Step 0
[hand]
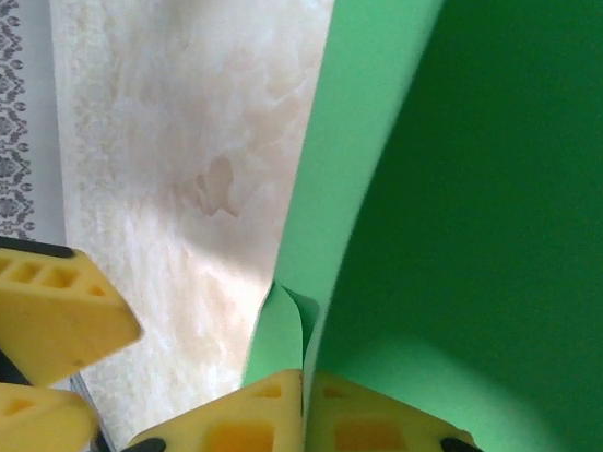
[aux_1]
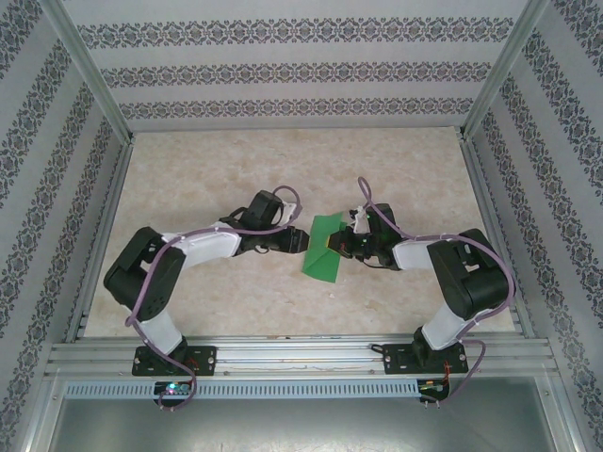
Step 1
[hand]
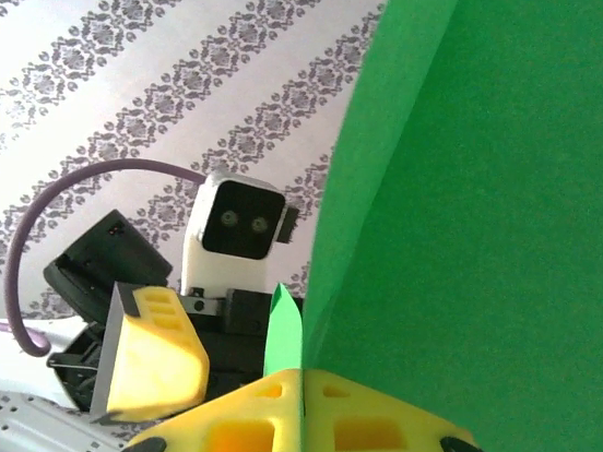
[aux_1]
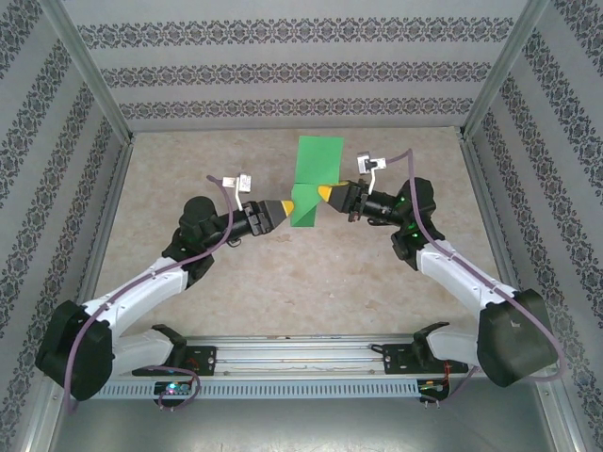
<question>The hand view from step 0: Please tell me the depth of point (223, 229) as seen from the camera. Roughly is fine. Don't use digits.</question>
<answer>Twenty centimetres</answer>
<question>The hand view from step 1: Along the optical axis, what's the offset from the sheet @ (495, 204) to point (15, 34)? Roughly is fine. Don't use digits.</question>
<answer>Forty-nine centimetres</answer>
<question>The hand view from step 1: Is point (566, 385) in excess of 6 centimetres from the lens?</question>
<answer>Yes</answer>
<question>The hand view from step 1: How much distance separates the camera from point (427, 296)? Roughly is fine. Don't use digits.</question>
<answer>Fourteen centimetres</answer>
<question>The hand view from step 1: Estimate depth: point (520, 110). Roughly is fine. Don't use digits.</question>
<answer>Sixteen centimetres</answer>
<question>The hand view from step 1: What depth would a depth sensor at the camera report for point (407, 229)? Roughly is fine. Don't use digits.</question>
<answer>Fifteen centimetres</answer>
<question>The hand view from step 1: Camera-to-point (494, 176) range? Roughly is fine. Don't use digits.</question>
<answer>Fifteen centimetres</answer>
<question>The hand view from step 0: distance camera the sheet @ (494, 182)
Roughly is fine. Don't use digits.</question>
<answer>Nine centimetres</answer>
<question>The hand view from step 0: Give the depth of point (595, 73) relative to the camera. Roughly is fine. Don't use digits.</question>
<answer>Seven centimetres</answer>
